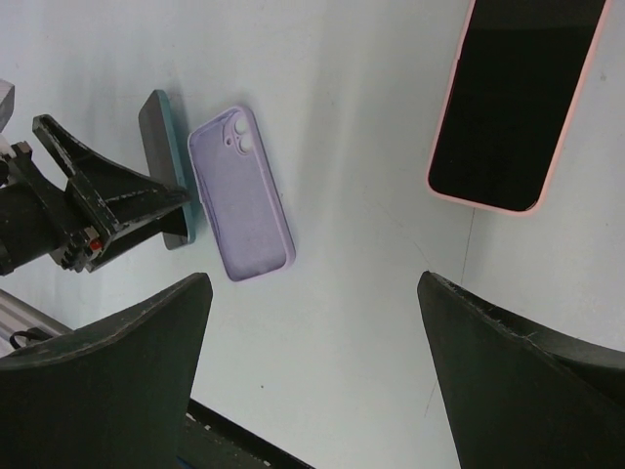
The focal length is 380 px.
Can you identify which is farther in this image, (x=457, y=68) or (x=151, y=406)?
(x=457, y=68)

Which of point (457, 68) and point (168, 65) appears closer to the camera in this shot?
point (457, 68)

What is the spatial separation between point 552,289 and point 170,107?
1.222 ft

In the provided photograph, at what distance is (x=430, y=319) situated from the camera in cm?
13.3

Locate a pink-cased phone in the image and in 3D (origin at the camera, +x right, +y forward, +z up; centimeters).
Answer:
(513, 107), at (12.1, 23.4, 8.0)

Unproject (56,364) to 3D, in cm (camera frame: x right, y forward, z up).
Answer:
(-4.4, 6.4, -2.2)

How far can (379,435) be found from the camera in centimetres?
30.9

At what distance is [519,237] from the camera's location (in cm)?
24.9

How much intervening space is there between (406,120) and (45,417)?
26.8 centimetres

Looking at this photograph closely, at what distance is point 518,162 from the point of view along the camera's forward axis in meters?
0.235

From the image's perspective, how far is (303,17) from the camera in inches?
12.16

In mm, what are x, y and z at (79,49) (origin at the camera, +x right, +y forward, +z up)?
(-283, 450, 224)

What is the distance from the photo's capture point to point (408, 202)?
28.2 cm

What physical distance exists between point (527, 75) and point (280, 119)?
18.7 centimetres

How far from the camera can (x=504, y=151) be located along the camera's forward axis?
0.781ft

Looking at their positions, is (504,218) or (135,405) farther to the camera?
(504,218)

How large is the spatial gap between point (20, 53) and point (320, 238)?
1.673 feet

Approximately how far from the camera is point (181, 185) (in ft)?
1.199
